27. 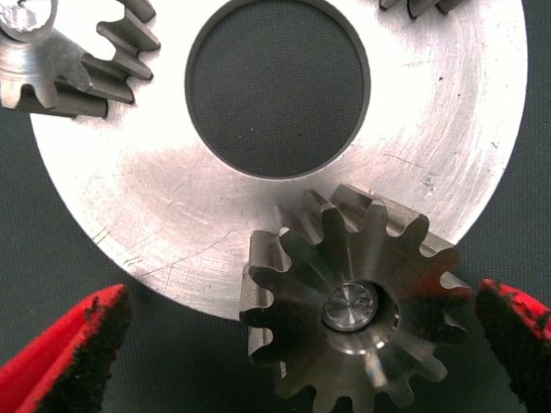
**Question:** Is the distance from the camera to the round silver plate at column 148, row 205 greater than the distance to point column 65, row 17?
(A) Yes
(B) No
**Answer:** A

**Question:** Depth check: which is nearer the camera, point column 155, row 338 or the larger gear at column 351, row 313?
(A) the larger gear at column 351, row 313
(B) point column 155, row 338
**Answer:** A

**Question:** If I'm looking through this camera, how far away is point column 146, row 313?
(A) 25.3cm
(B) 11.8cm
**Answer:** B

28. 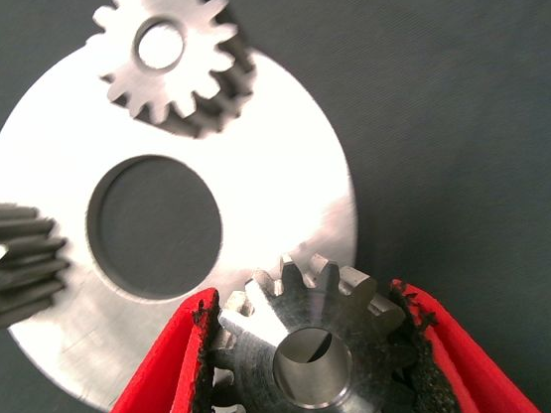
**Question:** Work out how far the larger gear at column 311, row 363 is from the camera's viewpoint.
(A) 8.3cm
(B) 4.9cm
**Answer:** A

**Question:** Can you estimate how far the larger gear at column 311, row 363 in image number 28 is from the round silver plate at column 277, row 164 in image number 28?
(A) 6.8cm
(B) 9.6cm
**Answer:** A

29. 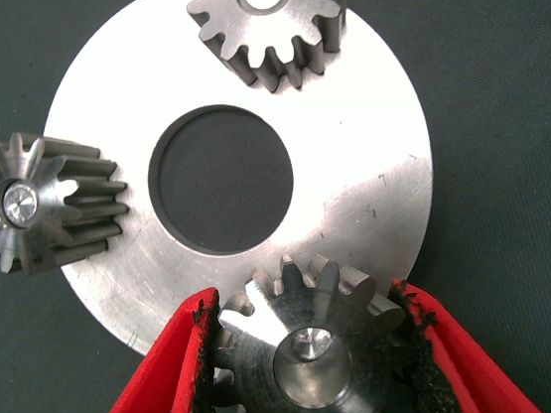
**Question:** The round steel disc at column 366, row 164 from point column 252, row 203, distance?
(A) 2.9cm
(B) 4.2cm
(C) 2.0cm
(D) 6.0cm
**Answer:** B

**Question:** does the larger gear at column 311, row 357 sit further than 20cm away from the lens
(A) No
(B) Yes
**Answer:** A

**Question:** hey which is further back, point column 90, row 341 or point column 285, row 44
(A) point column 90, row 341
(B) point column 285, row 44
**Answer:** A

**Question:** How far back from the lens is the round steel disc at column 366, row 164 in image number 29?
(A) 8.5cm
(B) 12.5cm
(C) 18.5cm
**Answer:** B

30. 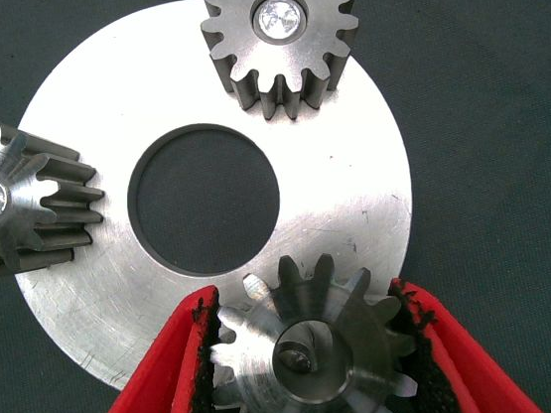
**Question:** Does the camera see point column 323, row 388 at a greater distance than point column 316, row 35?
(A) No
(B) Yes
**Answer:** A

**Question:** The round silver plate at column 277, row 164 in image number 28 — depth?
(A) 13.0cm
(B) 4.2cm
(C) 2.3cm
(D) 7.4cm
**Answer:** A

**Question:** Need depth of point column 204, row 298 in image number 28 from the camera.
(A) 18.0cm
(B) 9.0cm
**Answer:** B

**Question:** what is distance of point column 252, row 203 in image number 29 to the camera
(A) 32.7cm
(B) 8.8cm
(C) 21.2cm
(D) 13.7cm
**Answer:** D

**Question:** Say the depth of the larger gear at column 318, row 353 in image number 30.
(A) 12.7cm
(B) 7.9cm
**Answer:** B

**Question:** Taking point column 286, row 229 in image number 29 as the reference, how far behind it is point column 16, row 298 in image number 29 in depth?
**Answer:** 2.2cm

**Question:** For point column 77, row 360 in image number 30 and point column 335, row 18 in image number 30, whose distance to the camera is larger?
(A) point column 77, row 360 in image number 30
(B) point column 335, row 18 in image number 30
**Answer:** A

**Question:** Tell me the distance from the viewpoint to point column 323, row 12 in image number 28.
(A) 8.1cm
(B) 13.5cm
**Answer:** B

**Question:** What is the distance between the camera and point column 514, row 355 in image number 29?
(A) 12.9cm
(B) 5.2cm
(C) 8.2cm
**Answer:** A

